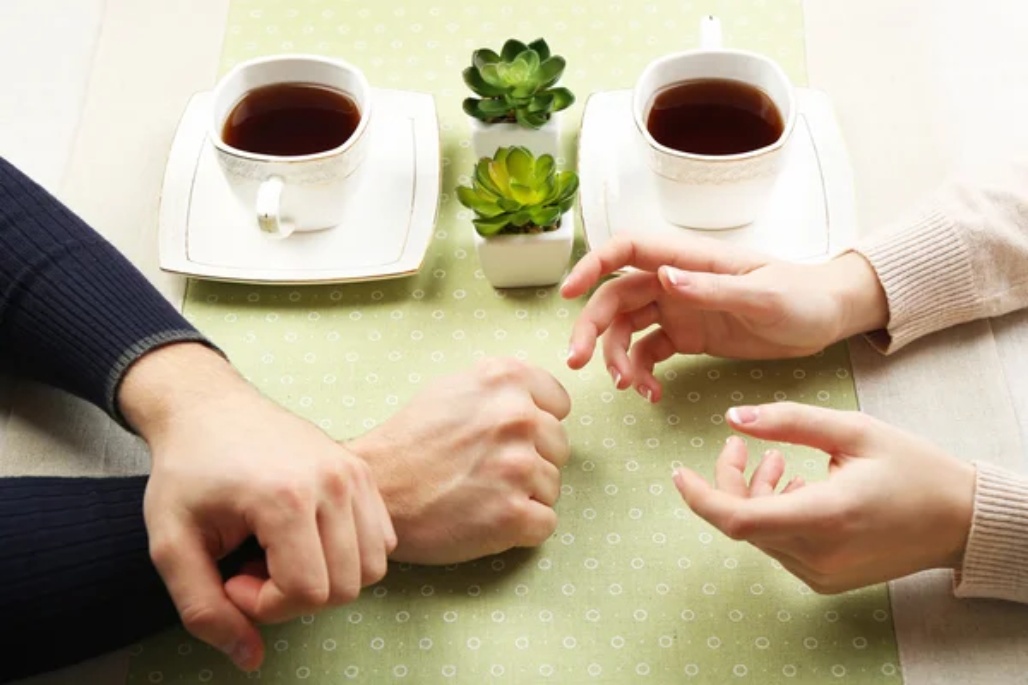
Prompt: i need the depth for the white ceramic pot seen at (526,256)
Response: 0.969 meters

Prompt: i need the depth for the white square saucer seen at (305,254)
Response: 0.997 meters

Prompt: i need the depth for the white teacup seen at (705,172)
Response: 0.948 meters

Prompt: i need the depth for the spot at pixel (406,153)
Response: 1.034 meters

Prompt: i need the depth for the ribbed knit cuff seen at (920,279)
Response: 0.945 meters

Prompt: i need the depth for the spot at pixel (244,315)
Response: 0.993 meters

